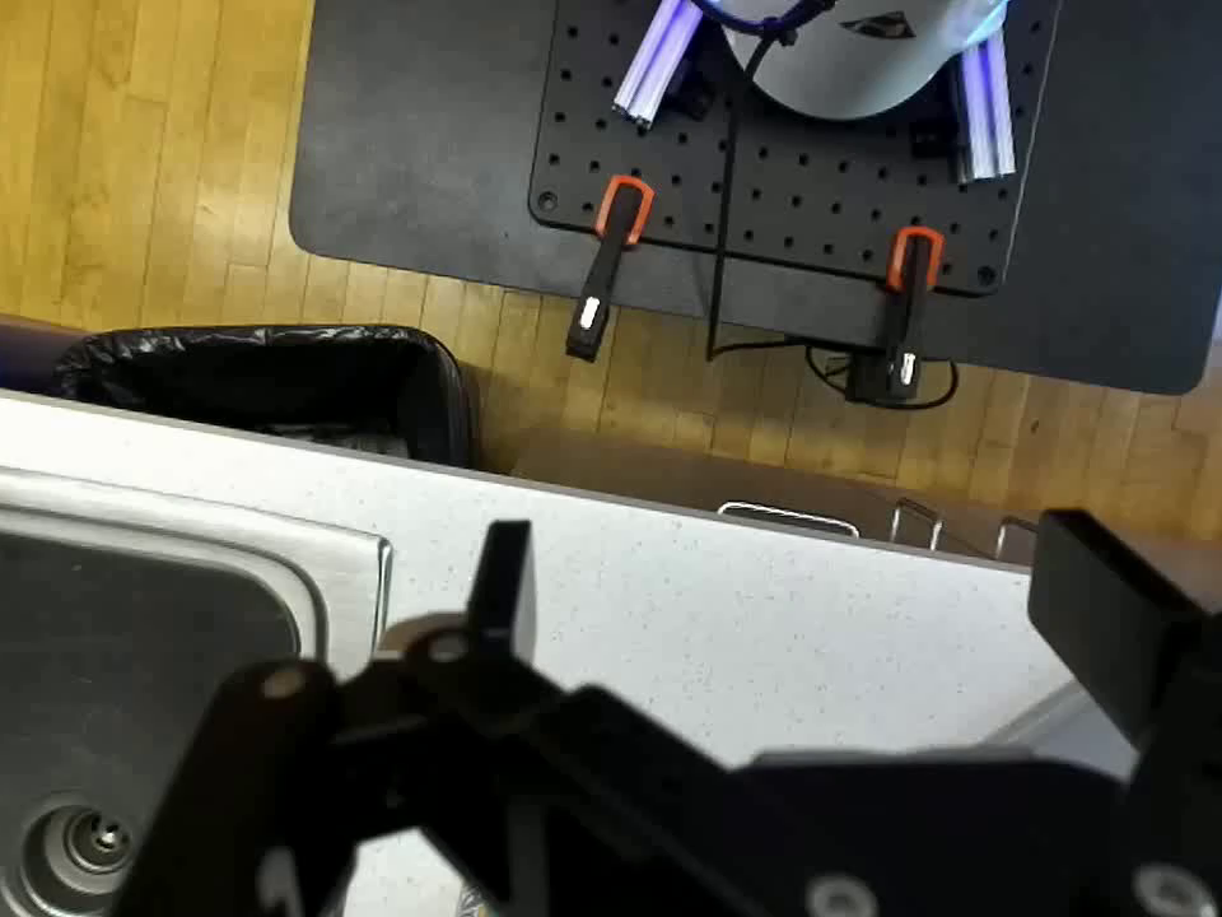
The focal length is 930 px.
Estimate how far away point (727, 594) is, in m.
0.575
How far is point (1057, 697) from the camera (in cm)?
58.7
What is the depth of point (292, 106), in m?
1.322
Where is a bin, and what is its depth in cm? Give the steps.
Position in the image: (297, 381)
Endpoints: (86, 337), (468, 403)
Size in pixels = √((468 - 86)² + (403 - 337)²) = 388 px
Real size ≈ 35.8 cm
Depth = focal length × real size / size in pixels = 930 × 35.8 / 388 = 85.8 cm
